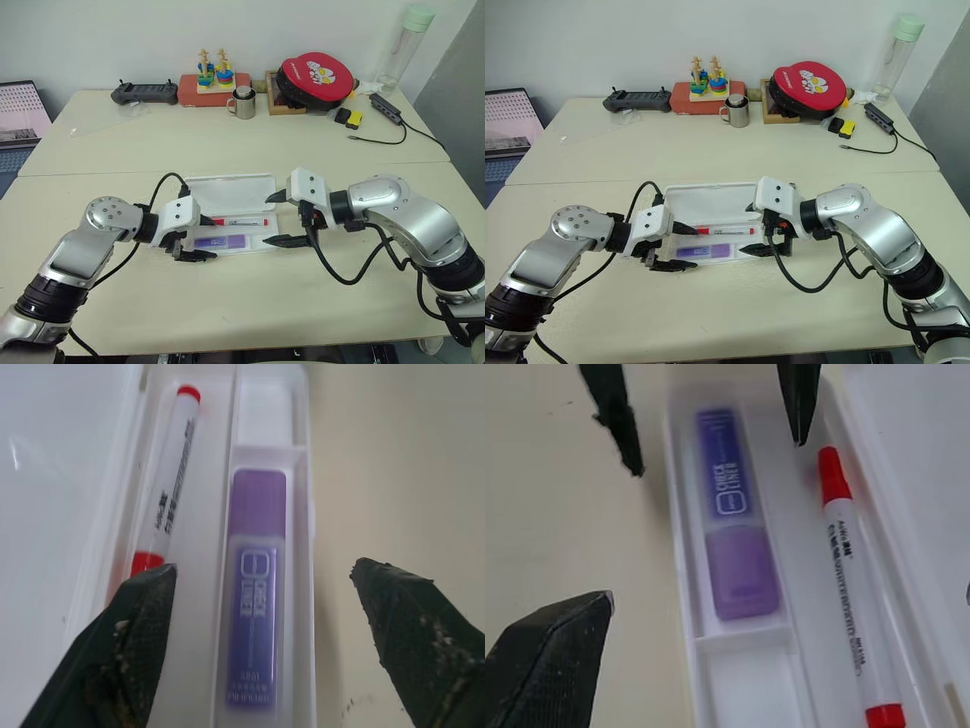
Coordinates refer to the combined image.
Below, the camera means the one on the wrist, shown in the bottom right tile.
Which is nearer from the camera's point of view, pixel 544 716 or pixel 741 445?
pixel 544 716

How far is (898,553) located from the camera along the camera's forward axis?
0.22 m

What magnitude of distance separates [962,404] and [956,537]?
0.05m

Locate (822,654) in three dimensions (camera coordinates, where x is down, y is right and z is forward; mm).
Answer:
(43, 37, 206)

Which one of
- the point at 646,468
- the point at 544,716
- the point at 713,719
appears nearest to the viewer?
the point at 544,716

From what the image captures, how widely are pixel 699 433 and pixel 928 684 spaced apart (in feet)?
0.48

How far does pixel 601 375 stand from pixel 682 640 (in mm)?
109

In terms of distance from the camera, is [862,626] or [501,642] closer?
[501,642]

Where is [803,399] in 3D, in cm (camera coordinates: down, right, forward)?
(-5.9, 3.0, 21.0)

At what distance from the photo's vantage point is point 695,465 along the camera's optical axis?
252mm

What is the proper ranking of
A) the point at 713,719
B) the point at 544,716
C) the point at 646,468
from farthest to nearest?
the point at 646,468 → the point at 713,719 → the point at 544,716

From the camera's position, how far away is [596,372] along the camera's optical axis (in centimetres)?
20.3

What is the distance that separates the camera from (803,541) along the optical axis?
0.23 meters

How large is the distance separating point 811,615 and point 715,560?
0.05 m

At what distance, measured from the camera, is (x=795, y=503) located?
0.24 meters

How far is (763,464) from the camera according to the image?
256 millimetres

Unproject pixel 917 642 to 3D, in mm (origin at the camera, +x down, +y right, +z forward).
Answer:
(38, 75, 205)

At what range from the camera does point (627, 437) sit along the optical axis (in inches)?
8.46

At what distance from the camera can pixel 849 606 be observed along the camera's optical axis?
20.8cm

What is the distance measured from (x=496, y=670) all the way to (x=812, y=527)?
0.599 feet

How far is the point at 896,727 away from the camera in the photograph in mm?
178

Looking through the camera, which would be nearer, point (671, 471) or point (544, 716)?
point (544, 716)

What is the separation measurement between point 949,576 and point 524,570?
0.17m
